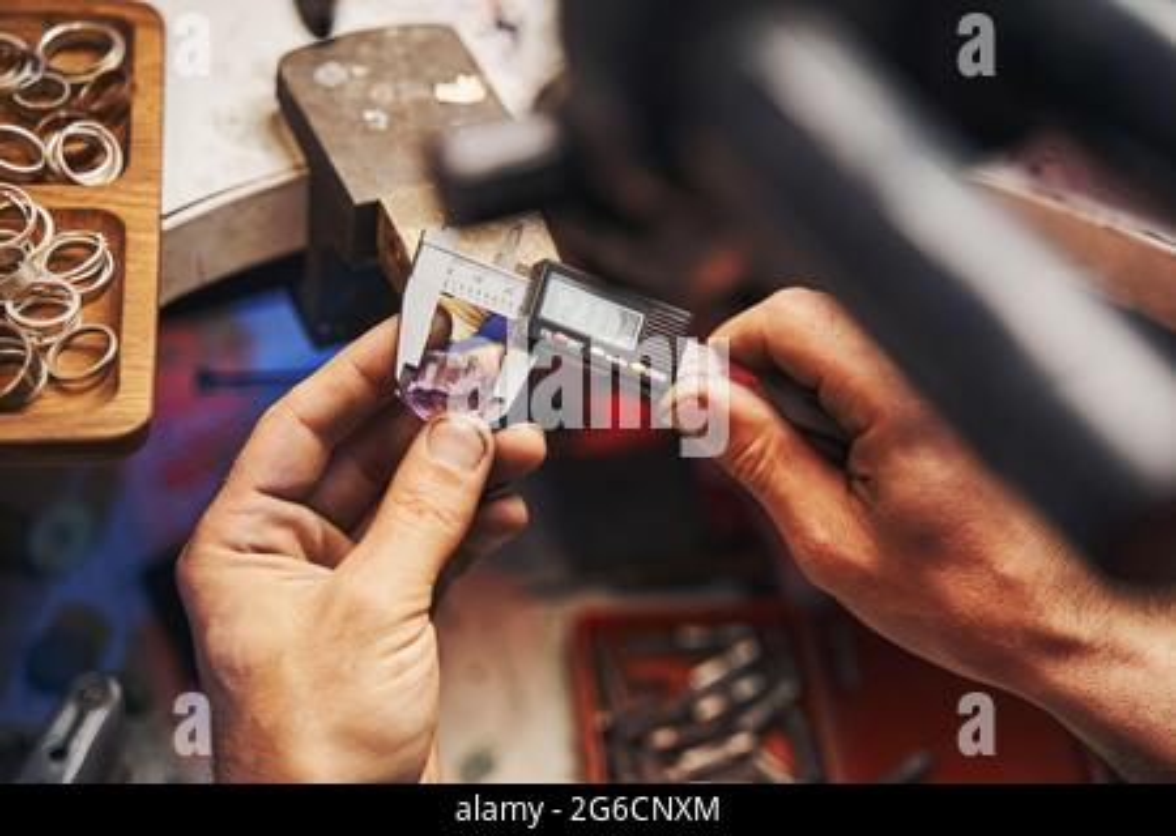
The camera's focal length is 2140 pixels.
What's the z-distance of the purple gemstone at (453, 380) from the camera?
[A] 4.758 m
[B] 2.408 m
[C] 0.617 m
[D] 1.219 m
[C] 0.617 m
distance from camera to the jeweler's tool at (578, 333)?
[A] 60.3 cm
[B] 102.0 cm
[A] 60.3 cm
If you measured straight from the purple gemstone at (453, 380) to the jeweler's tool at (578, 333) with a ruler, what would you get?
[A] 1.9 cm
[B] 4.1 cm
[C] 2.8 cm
[B] 4.1 cm
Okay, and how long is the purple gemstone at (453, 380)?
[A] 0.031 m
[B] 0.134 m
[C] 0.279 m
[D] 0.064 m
[A] 0.031 m
